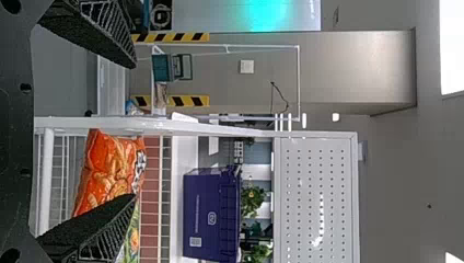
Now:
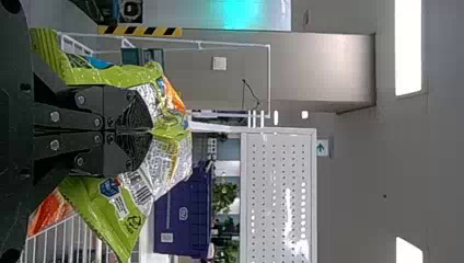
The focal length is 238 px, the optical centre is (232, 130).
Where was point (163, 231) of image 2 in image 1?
[192, 235]
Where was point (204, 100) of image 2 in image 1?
[232, 104]
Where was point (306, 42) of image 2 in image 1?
[339, 41]
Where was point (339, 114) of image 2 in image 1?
[374, 116]
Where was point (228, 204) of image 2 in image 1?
[255, 208]
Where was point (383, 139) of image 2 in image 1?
[427, 143]
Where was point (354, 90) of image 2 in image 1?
[392, 90]
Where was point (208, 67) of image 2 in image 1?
[235, 70]
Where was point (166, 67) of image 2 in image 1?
[195, 72]
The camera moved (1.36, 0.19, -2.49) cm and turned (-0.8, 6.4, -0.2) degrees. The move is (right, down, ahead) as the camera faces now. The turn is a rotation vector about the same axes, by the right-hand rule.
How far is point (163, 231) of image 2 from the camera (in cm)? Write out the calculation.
In image 1: (192, 235)
Lens distortion: small
Corrected for the turn = (192, 235) rotated by (0.8, -6.4, 0.2) degrees = (164, 233)
Parallax in y = 233 - 231 = 2 px, too small to triangulate
Depth by eye ≈ 141.3 cm
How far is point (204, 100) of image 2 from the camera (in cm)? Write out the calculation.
In image 1: (232, 104)
Lens distortion: small
Corrected for the turn = (232, 104) rotated by (0.8, -6.4, 0.2) degrees = (205, 100)
Parallax in x = 205 - 204 = 1 px, too small to triangulate
Depth by eye ≈ 228.1 cm
